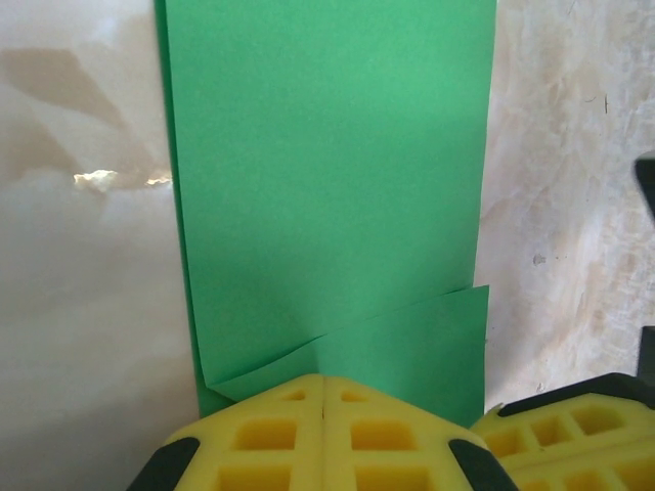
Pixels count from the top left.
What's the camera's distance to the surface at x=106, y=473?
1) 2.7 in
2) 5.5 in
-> 1) 2.7 in
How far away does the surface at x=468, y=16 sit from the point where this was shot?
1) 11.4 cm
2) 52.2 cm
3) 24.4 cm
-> 1) 11.4 cm
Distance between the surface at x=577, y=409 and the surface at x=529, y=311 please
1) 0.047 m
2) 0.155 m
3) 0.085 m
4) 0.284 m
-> 3) 0.085 m
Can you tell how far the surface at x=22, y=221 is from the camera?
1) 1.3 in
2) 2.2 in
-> 2) 2.2 in
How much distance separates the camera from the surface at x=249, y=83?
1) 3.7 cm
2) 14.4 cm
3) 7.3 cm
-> 3) 7.3 cm
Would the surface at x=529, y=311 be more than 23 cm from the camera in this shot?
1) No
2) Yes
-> 1) No
